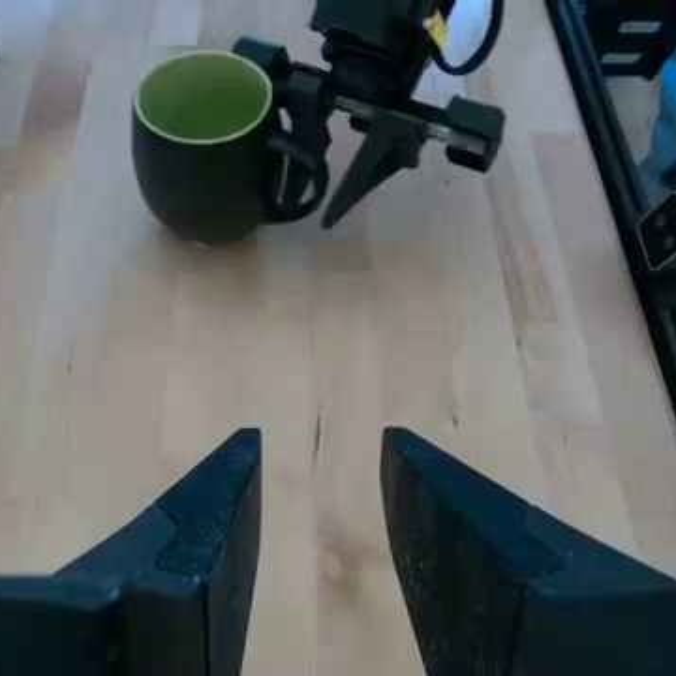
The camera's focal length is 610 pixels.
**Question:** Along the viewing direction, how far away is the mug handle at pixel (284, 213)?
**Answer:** It's roughly 40.9 cm from the lens.

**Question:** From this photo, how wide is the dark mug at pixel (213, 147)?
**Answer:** Best guess: 9.4 cm.

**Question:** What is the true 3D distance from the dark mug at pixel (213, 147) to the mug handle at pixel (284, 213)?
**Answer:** I'd say 7.4 cm.

